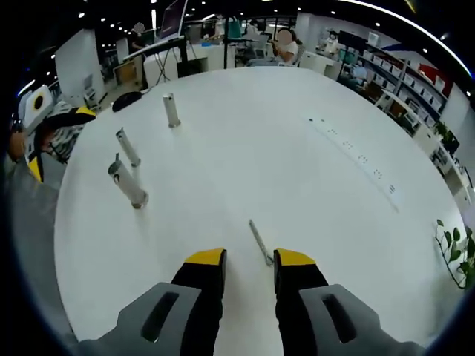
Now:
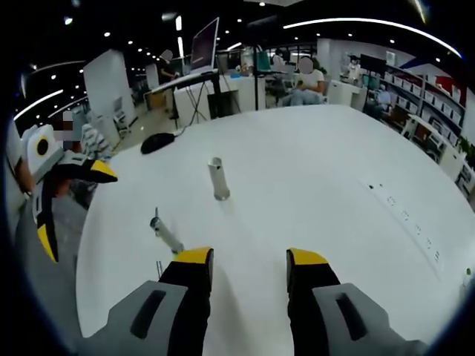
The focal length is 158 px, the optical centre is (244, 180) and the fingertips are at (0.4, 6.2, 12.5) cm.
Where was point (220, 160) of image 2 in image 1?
[174, 95]
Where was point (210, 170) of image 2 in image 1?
[164, 102]
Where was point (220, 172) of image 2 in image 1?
[171, 102]
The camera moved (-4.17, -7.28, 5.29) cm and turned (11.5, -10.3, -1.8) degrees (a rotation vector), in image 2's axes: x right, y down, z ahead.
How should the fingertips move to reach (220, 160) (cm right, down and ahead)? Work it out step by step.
In image 1: (174, 95)
Lens distortion: too large to triangulate
Estimated depth ~ 20.7 cm
Right of the camera ~ -3.3 cm
Down from the camera ~ -2.7 cm
From the fingertips = (right, down, depth) - fingertips = (-3.3, -2.7, 20.7) - (0.4, 6.2, 12.5) = (-3.7, -8.9, 8.2) cm
Between the fingers? no
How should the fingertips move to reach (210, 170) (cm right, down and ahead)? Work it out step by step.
In image 1: (164, 102)
Lens distortion: too large to triangulate
Estimated depth ~ 20.9 cm
Right of the camera ~ -4.7 cm
Down from the camera ~ -1.4 cm
From the fingertips = (right, down, depth) - fingertips = (-4.7, -1.4, 20.9) - (0.4, 6.2, 12.5) = (-5.1, -7.6, 8.4) cm
Between the fingers? no
